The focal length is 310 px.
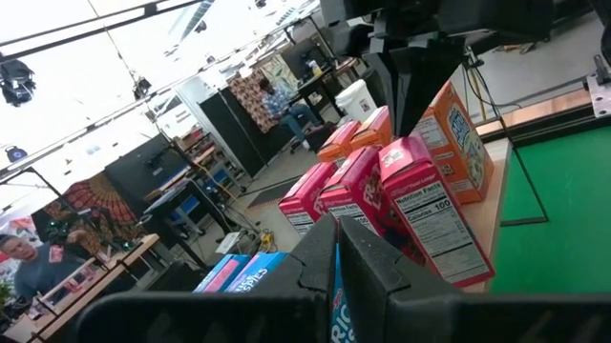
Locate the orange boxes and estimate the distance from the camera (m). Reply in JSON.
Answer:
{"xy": [462, 143], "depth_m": 0.328}

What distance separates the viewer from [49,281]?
8.696 ft

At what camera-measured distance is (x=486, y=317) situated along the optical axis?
1.40 inches

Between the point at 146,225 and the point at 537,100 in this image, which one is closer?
the point at 537,100

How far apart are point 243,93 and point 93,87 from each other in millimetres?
2226

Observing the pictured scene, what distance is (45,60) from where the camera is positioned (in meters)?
3.42

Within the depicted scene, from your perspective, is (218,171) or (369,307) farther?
(218,171)

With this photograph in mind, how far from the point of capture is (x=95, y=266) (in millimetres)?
2671

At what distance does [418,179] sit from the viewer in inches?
8.85

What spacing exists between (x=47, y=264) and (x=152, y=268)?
0.95 meters

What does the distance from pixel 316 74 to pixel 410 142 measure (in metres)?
4.38

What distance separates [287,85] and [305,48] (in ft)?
2.27

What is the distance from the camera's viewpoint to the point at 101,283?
7.782 ft

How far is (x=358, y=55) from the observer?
327 millimetres

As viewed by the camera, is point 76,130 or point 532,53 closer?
point 532,53

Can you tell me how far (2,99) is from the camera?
318.5 centimetres

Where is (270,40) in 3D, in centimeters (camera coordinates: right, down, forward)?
(-64.6, -230.6, 529.5)

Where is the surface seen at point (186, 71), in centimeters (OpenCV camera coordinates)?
(-189.4, -160.0, 479.3)
